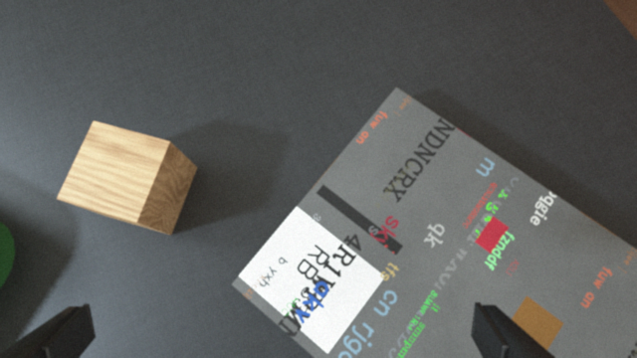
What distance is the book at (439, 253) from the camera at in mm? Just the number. 218
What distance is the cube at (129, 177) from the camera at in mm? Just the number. 210
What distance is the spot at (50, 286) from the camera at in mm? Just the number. 240
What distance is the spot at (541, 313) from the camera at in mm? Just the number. 208
